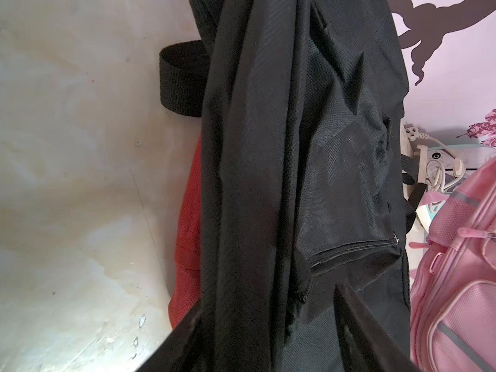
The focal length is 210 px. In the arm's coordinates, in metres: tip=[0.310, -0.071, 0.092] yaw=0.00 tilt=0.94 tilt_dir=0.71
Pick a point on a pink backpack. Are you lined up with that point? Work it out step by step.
Pink backpack: at (491, 295)
Spot straight below the gripper: (196, 262)
Gap right in the image ≈ 0.289 m
Gap up in the image ≈ -0.065 m
Image right, in the arm's axes = (cos(yaw), sin(yaw)) = (cos(0.00), sin(0.00)) = (1.000, 0.000)
Image up, in the arm's axes = (-sin(yaw), cos(yaw)) = (0.000, 1.000)
Move = gap right × image right + gap up × image up = 0.289 × (1.000, 0.000) + (-0.065) × (0.000, 1.000) = (0.289, -0.065) m
Goal = tip + move = (0.310, -0.071) + (0.289, -0.065) = (0.599, -0.136) m
Distance to move = √(0.289² + (-0.065)²) = 0.296 m
Lined up (within 0.02 m)? 0.296 ≥ 0.02, so no
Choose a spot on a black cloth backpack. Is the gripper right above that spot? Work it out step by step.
Black cloth backpack: at (332, 229)
Spot straight below the gripper: (196, 262)
Gap right in the image ≈ 0.068 m
Gap up in the image ≈ 0.022 m
Image right, in the arm's axes = (cos(yaw), sin(yaw)) = (cos(0.00), sin(0.00)) = (1.000, 0.000)
Image up, in the arm's axes = (-sin(yaw), cos(yaw)) = (0.000, 1.000)
Move = gap right × image right + gap up × image up = 0.068 × (1.000, 0.000) + 0.022 × (0.000, 1.000) = (0.068, 0.022) m
Goal = tip + move = (0.310, -0.071) + (0.068, 0.022) = (0.378, -0.049) m
Distance to move = √(0.068² + 0.022²) = 0.071 m
Lined up (within 0.02 m)? 0.071 ≥ 0.02, so no
